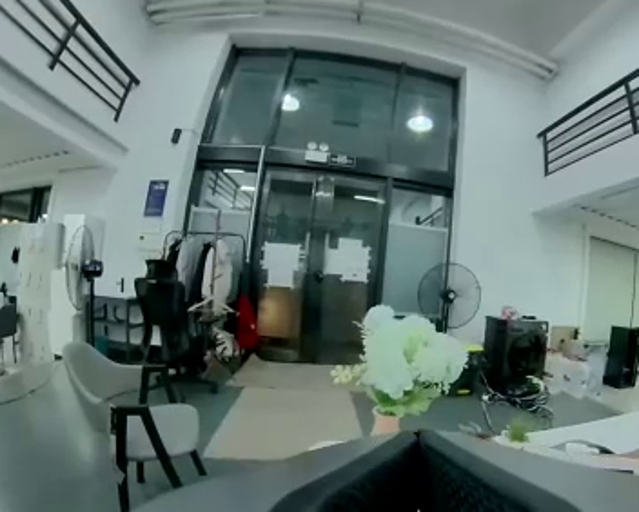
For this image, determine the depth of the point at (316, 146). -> I'd estimate 406.4 cm.
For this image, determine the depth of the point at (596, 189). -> I'd estimate 218.6 cm.
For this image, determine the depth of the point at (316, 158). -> I'd estimate 396.6 cm.
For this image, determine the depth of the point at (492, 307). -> I'd estimate 335.4 cm.
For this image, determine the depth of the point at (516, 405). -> I'd estimate 209.9 cm.
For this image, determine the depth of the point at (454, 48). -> I'd estimate 380.6 cm.
